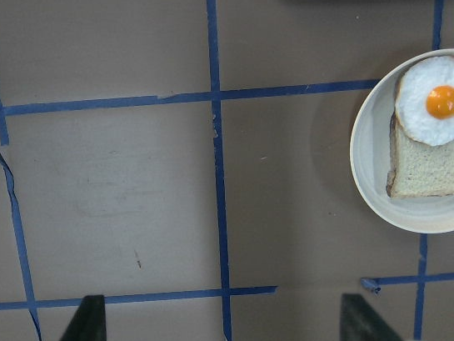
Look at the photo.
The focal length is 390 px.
<question>To remove the fried egg near (425, 97) from the shot by discarding one half, left or right, which half goes?</question>
<answer>right</answer>
<question>For a person standing where the camera is and facing the same way, which hand, left or right, is farther from the plate near (417, 214)?</question>
<answer>left</answer>
